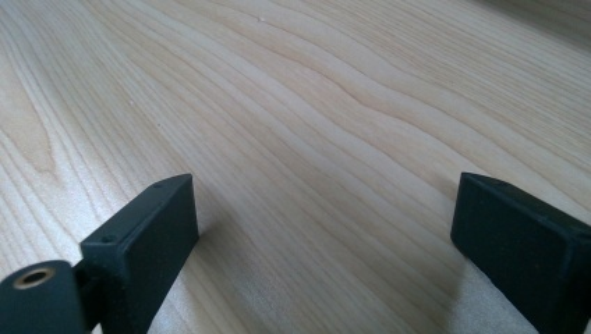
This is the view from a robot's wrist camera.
Operator: which of the spot at pixel (572, 295) and the spot at pixel (400, 27) does the camera see from farther away
A: the spot at pixel (572, 295)
B: the spot at pixel (400, 27)
Robot: B
Operator: distance from camera to the spot at pixel (133, 305)?
A: 28.9 centimeters
B: 6.0 centimeters
C: 2.7 centimeters
D: 13.2 centimeters
Robot: B
Operator: For this image, is the spot at pixel (471, 247) less than 20 centimeters away from the camera?
A: No
B: Yes
Robot: B
Operator: Estimate depth: the spot at pixel (252, 75).
A: 15.5 centimeters
B: 32.3 centimeters
Robot: A
Operator: How far into the scene is the spot at pixel (516, 304), counting from the camera?
A: 4.2 centimeters
B: 2.4 centimeters
C: 1.4 centimeters
D: 7.2 centimeters
Robot: D
